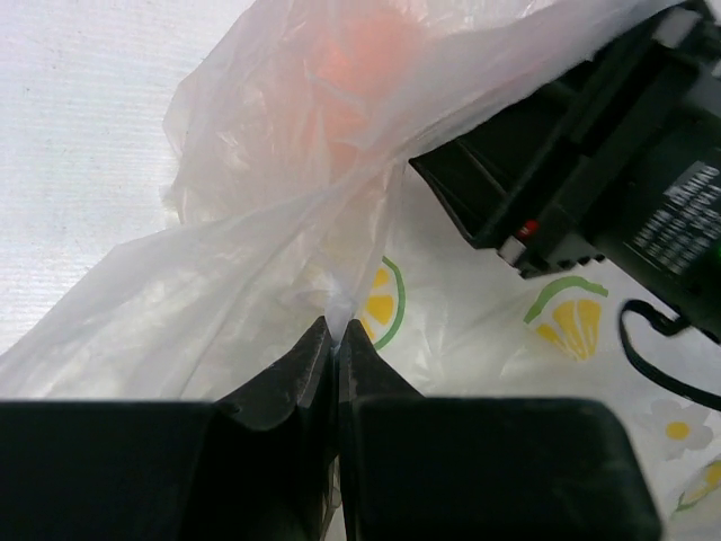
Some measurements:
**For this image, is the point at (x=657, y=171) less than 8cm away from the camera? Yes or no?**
no

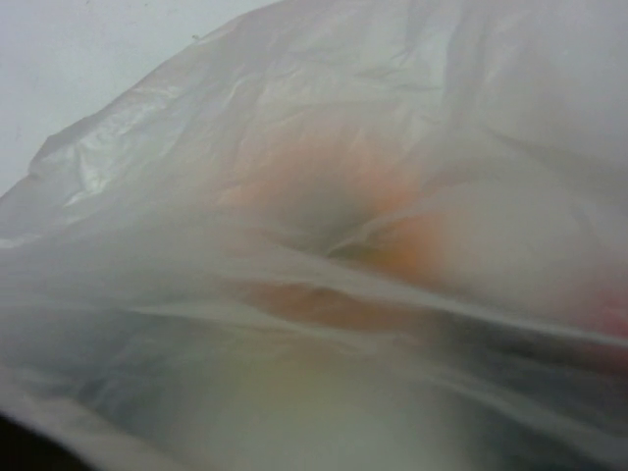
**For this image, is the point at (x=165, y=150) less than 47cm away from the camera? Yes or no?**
yes

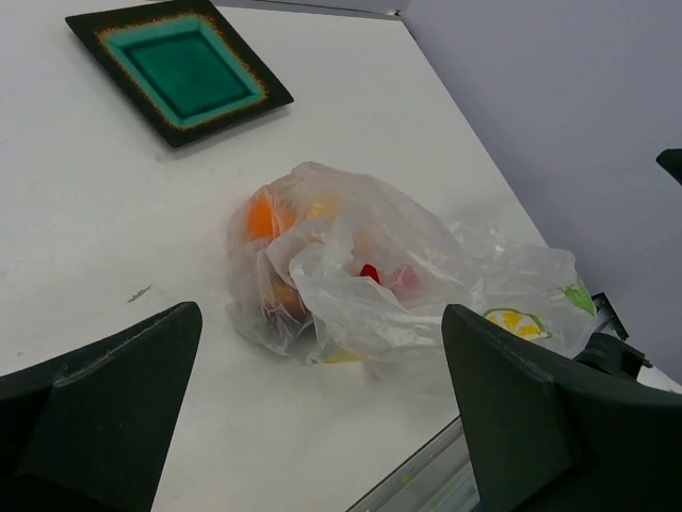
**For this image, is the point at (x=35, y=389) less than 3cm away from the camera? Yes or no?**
no

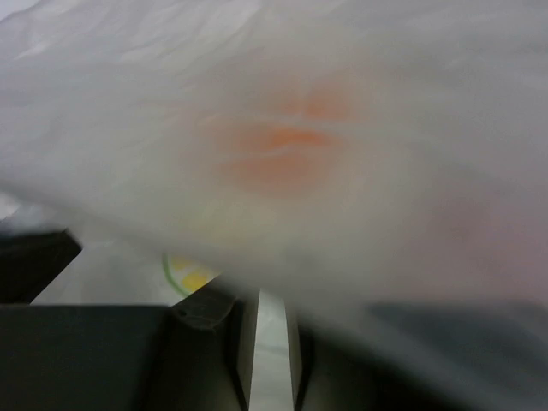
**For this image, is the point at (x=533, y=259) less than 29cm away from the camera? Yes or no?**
yes

